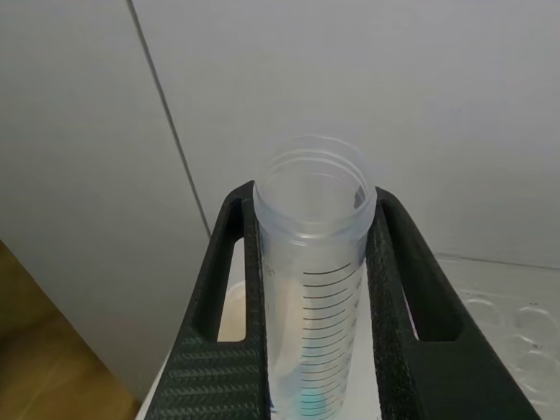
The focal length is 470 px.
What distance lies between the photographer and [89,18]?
1.284 ft

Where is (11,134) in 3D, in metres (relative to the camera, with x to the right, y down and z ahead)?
(-0.322, -0.091, 0.550)

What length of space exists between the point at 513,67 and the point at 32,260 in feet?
2.595

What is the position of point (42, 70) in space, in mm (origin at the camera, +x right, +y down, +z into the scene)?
(-235, -138, 455)

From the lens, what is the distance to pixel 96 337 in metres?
0.969

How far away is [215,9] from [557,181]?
12.07 inches

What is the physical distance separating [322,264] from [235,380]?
0.166 feet

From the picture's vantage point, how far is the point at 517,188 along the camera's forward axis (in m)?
0.399

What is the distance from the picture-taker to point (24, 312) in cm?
150.3

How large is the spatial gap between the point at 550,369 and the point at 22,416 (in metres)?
1.334

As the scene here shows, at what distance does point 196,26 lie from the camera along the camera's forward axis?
37.0 cm

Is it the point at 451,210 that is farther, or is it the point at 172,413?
the point at 451,210

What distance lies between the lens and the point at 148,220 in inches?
23.49

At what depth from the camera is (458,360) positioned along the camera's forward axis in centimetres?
7.4

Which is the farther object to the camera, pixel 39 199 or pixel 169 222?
pixel 39 199

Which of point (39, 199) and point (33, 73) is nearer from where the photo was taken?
point (33, 73)

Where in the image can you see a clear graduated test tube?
(311, 282)

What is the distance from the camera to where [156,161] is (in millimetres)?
502
